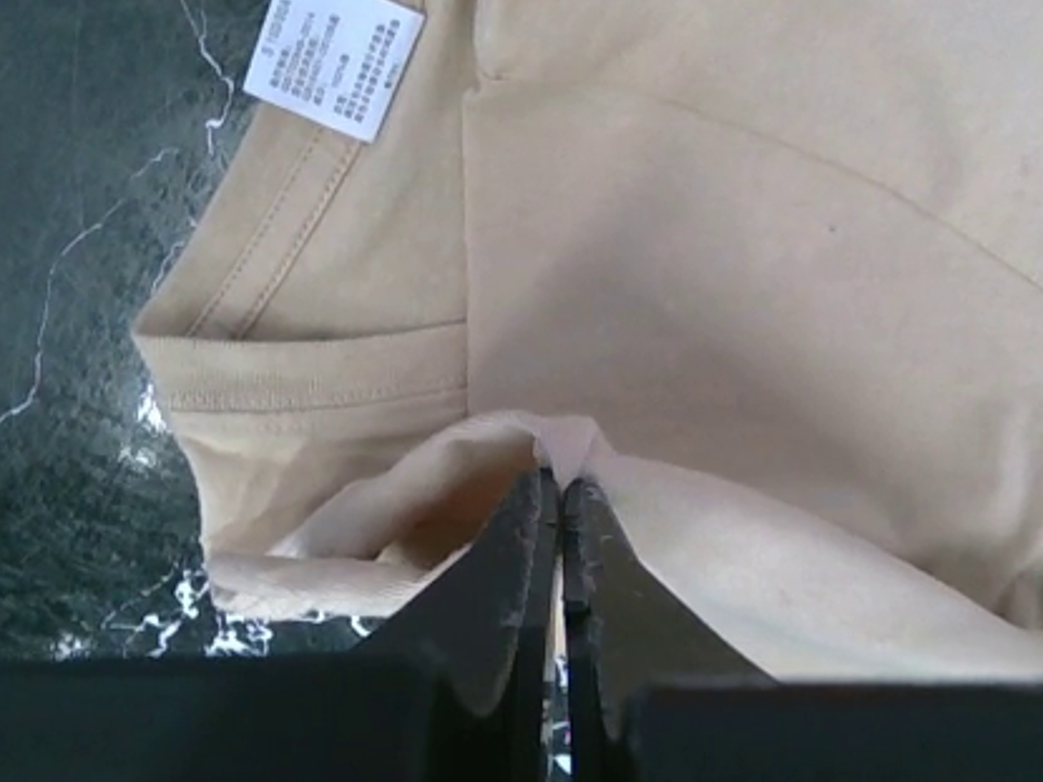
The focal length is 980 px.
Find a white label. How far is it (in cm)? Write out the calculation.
Position in the image: (335, 49)
Endpoints: (265, 23), (400, 79)
Size in the image = √((400 - 265)² + (79 - 23)²) = 146 px
Actual size ≈ 3.1 cm
Depth = focal length · actual size / size in the image = 980 · 3.1 / 146 = 20.8 cm
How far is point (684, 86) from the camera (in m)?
0.218
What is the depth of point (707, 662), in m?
0.081
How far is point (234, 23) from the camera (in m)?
0.219
